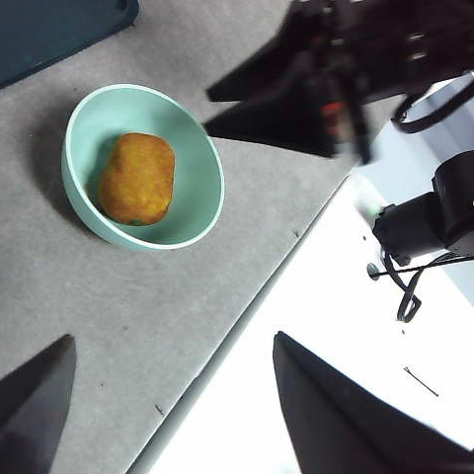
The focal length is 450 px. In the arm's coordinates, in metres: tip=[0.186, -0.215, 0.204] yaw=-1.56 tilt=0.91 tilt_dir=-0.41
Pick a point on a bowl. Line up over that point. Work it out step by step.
Bowl: at (90, 138)
Where the gripper would land: (35, 403)
Offset right in the image ≈ 0.010 m
Offset up in the image ≈ 0.182 m
Image right, in the arm's axes = (cos(yaw), sin(yaw)) = (cos(-1.56), sin(-1.56)) = (0.011, -1.000)
Image up, in the arm's axes = (-sin(yaw), cos(yaw)) = (1.000, 0.011)
Move = offset right × image right + offset up × image up = 0.010 × (0.011, -1.000) + 0.182 × (1.000, 0.011) = (0.182, -0.008) m
Goal = tip + move = (0.186, -0.215) + (0.182, -0.008) = (0.368, -0.223) m
Distance to move = √(0.182² + (-0.008)²) = 0.182 m
Lined up before the move (within 0.02 m)? 0.182 ≥ 0.02, so no
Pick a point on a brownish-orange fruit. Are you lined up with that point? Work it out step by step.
Brownish-orange fruit: at (137, 178)
Where the gripper would land: (35, 403)
Offset right in the image ≈ 0.039 m
Offset up in the image ≈ 0.143 m
Image right, in the arm's axes = (cos(yaw), sin(yaw)) = (cos(-1.56), sin(-1.56)) = (0.011, -1.000)
Image up, in the arm's axes = (-sin(yaw), cos(yaw)) = (1.000, 0.011)
Move = offset right × image right + offset up × image up = 0.039 × (0.011, -1.000) + 0.143 × (1.000, 0.011) = (0.143, -0.037) m
Goal = tip + move = (0.186, -0.215) + (0.143, -0.037) = (0.329, -0.252) m
Distance to move = √(0.143² + (-0.037)²) = 0.148 m
Lined up (within 0.02 m)? 0.148 ≥ 0.02, so no
